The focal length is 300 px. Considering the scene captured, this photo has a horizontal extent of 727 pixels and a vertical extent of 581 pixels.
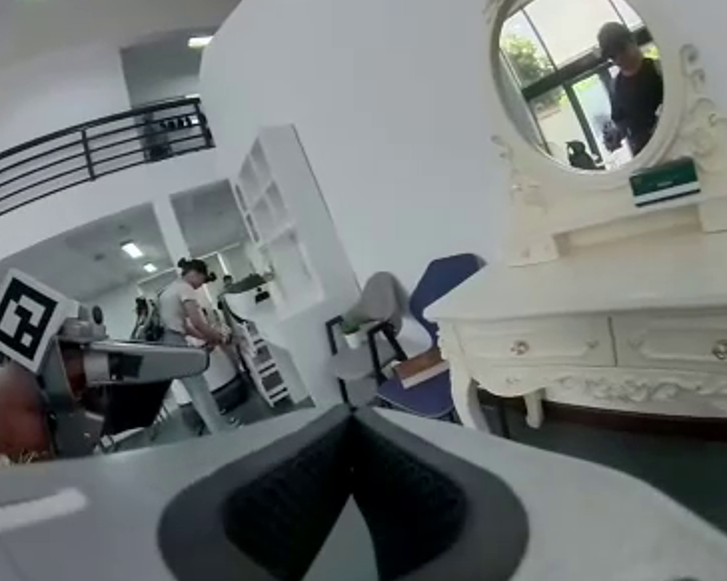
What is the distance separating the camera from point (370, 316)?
1.61 m

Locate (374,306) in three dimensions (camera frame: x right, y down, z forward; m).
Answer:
(0.058, 0.085, 1.601)

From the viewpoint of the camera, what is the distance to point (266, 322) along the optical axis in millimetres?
1904

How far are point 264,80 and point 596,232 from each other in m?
2.08

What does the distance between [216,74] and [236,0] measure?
2.42 meters

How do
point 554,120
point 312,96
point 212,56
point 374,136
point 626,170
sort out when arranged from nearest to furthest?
point 626,170 → point 554,120 → point 374,136 → point 312,96 → point 212,56

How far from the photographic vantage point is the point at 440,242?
121.8 centimetres

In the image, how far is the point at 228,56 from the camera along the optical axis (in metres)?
1.98

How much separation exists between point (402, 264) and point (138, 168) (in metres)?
3.13

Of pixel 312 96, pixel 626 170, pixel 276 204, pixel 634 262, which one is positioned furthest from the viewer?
pixel 276 204

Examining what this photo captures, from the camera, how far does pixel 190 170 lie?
2.96 meters

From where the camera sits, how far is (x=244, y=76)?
1.91 metres

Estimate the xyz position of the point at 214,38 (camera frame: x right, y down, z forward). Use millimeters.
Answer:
(-1364, -2290, 2070)

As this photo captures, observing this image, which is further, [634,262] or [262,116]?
[262,116]

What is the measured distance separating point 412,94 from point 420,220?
0.51 m

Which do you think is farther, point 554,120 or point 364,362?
point 364,362

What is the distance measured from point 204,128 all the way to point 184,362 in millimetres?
4006

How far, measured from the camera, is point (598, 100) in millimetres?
588

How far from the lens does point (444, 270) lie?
122.9 centimetres

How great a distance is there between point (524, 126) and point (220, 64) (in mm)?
2743

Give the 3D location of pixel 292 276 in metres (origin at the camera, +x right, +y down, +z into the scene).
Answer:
(-0.498, -0.095, 2.091)

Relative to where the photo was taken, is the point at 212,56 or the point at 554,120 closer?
the point at 554,120

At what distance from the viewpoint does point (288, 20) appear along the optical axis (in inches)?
50.22
